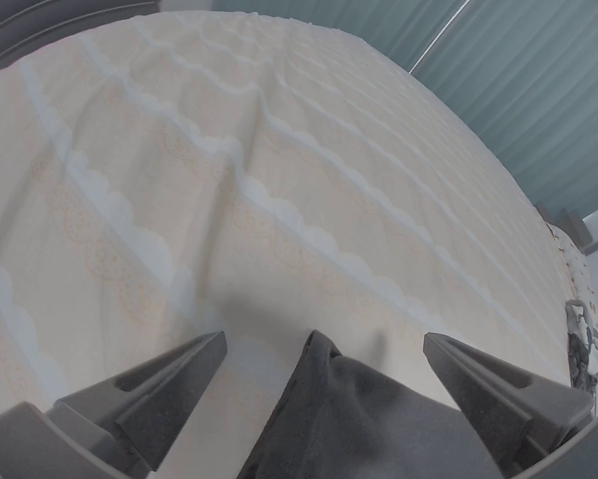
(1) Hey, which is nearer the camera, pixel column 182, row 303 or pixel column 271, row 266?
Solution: Pixel column 182, row 303.
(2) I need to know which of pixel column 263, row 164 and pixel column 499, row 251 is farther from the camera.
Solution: Pixel column 499, row 251.
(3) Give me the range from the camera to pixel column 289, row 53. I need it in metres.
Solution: 0.285 m.
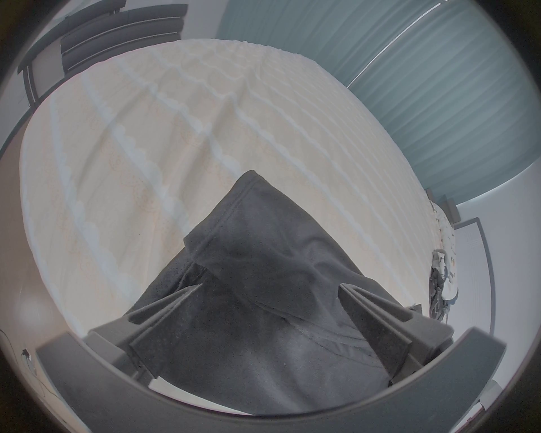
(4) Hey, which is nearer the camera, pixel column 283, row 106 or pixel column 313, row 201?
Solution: Pixel column 313, row 201.
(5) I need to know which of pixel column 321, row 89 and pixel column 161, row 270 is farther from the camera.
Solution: Pixel column 321, row 89.
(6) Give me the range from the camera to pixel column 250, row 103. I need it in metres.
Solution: 0.205 m.
